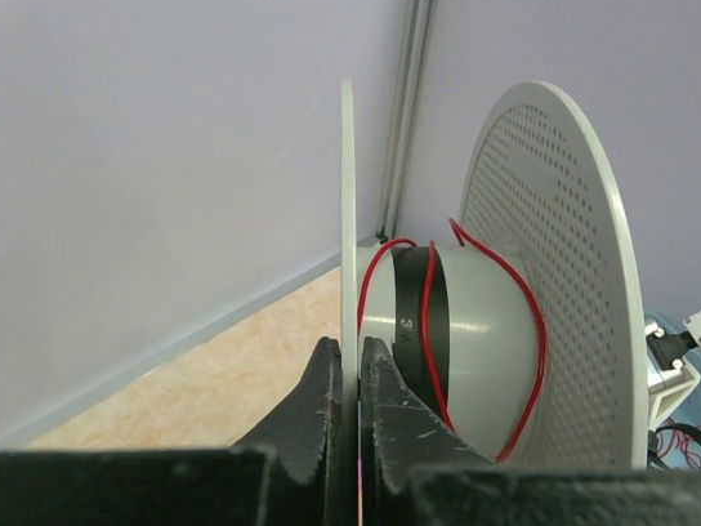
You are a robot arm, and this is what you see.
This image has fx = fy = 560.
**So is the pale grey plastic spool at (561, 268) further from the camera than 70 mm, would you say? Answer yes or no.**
yes

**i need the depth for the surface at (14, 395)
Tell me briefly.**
Roughly 627 mm.

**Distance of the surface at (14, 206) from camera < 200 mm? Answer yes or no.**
no

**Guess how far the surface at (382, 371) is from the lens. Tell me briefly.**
Estimated at 115 mm.

